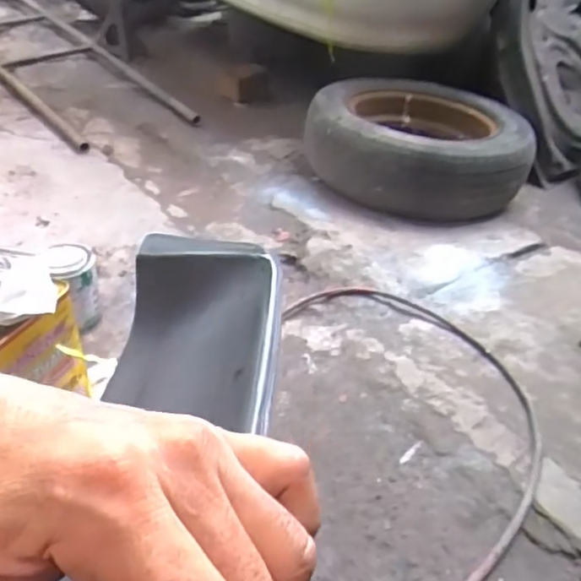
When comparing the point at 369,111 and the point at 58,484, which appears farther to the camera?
the point at 369,111

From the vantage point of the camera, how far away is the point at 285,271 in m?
1.217

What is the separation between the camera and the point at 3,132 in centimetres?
168.7

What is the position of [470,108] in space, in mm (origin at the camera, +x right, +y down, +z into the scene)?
(513, -518, 1705)

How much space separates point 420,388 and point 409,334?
13.6 cm

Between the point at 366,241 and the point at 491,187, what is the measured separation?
0.358 m

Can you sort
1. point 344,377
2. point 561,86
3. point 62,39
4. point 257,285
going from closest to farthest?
point 257,285 < point 344,377 < point 561,86 < point 62,39

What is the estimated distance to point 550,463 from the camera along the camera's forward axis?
88.6cm

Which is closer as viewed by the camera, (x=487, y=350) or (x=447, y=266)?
(x=487, y=350)

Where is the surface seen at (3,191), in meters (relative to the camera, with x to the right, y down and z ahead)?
(-0.676, -0.234, 1.412)

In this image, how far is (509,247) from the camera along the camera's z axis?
137.6 centimetres

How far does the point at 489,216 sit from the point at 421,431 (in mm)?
769

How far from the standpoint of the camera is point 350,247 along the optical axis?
1255mm

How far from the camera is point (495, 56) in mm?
1724

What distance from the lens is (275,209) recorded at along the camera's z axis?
1438mm

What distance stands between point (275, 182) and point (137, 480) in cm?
144.3

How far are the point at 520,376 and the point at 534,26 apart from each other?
111.5 centimetres

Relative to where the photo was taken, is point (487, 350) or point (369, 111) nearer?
point (487, 350)

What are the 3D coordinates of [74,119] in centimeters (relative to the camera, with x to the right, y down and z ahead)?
(-65.6, -52.0, 182.0)

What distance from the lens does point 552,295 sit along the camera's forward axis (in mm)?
1233

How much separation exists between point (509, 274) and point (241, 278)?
3.494 feet

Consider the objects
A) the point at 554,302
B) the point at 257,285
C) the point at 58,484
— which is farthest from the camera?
the point at 554,302

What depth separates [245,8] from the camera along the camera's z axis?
5.794ft
